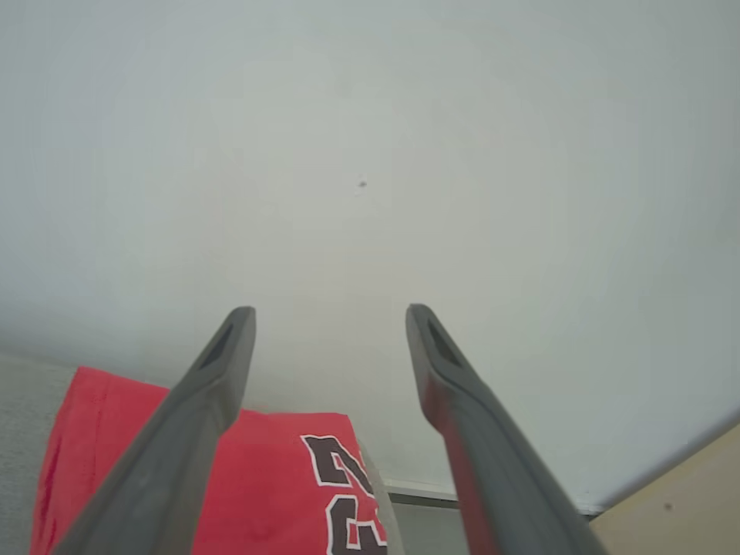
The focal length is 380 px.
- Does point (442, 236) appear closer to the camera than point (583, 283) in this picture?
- yes
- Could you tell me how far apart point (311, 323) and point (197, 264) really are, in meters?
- approximately 0.143 m
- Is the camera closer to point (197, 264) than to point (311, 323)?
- yes
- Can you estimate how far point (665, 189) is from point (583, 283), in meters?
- approximately 0.128 m
